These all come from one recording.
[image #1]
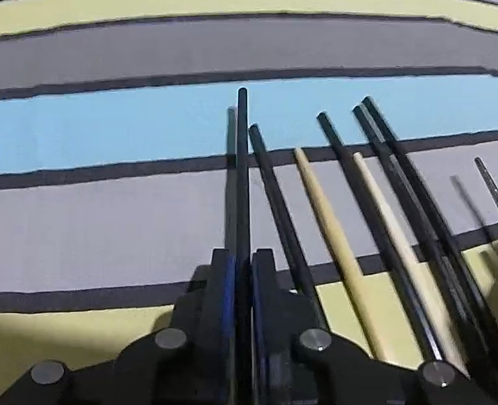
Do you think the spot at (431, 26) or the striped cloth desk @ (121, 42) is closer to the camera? the striped cloth desk @ (121, 42)
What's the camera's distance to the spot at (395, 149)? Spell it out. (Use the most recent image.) seventeen centimetres
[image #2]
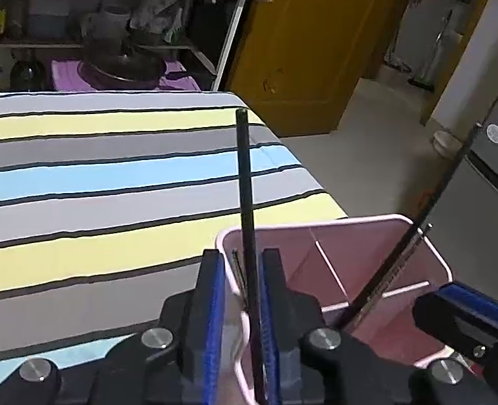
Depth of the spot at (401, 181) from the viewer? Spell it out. two hundred twelve centimetres
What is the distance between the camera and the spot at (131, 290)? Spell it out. thirty-two centimetres
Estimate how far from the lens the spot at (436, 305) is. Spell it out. sixteen centimetres
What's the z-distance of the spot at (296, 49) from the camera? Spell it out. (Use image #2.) one hundred sixty-eight centimetres
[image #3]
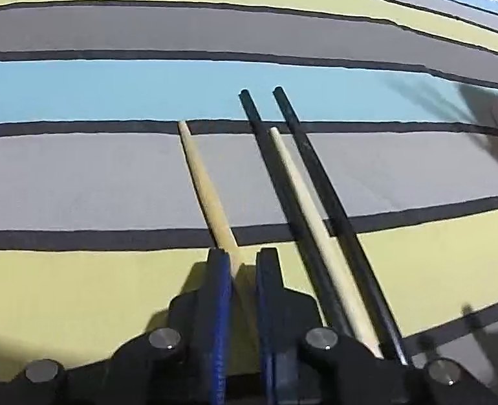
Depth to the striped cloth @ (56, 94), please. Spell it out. sixteen centimetres
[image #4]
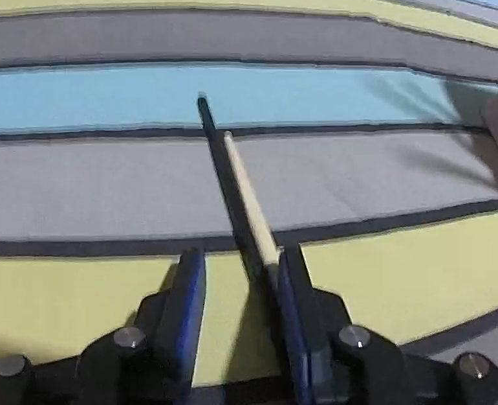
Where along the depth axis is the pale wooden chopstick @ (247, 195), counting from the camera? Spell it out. fifteen centimetres
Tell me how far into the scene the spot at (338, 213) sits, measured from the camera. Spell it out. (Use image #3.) fifteen centimetres
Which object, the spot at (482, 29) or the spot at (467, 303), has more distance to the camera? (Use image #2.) the spot at (482, 29)
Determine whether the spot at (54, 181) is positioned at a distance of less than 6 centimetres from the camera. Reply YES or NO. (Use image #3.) NO
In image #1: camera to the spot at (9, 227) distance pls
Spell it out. thirteen centimetres
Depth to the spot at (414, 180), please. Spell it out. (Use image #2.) two hundred twenty centimetres
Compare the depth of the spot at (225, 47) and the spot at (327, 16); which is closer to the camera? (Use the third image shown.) the spot at (225, 47)
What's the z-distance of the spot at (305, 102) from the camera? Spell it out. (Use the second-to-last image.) nineteen centimetres
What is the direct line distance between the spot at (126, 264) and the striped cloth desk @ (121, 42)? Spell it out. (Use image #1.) thirteen centimetres
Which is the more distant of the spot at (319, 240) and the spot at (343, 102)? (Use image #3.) the spot at (343, 102)
